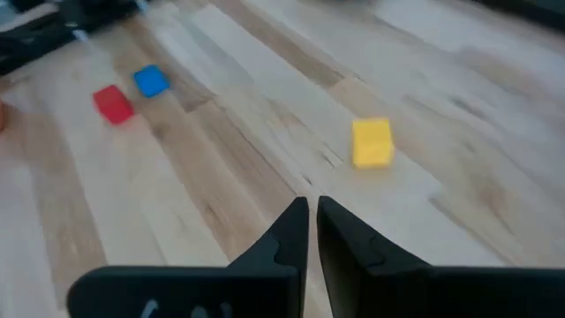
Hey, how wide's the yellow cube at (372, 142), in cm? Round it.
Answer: 3 cm
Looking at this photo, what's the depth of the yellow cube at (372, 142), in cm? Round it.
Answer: 23 cm
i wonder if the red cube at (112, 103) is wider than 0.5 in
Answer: yes
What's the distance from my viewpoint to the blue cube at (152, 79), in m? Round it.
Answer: 0.34 m
